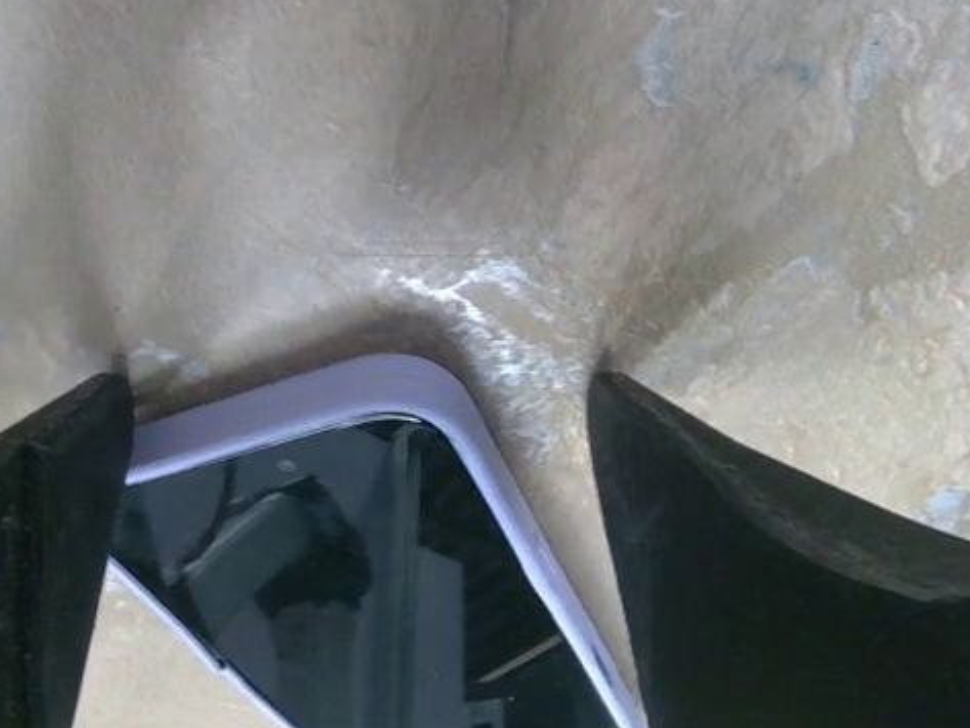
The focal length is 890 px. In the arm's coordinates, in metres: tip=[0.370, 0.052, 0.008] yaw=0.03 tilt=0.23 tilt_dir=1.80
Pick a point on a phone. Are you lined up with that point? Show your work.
Phone: pixel (331, 548)
Where the gripper would land: (359, 392)
Gap right in the picture ≈ -0.005 m
Gap up in the picture ≈ -0.029 m
Picture right, in the arm's axes = (cos(yaw), sin(yaw)) = (cos(0.03), sin(0.03)) = (1.000, 0.030)
Picture up, in the arm's axes = (-sin(yaw), cos(yaw)) = (-0.030, 1.000)
Move = gap right × picture right + gap up × picture up = -0.005 × (1.000, 0.030) + (-0.029) × (-0.030, 1.000) = (-0.004, -0.029) m
Target = tip + move = (0.370, 0.052) + (-0.004, -0.029) = (0.366, 0.023) m
Distance to move = √((-0.004)² + (-0.029)²) = 0.029 m
Lined up (within 0.02 m)? 0.029 ≥ 0.02, so no
